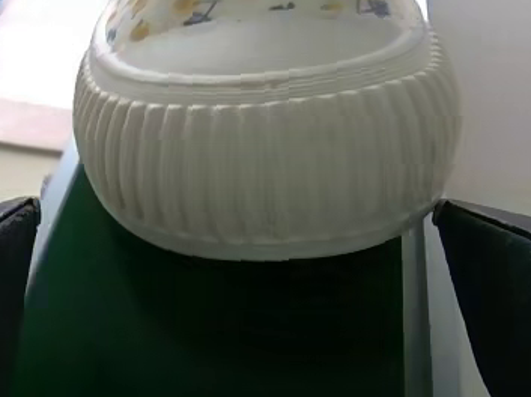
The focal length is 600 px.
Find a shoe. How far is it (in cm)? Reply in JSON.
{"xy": [268, 109], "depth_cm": 9.6}
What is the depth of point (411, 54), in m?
0.101
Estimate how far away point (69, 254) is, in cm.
12.7
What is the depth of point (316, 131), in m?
0.096
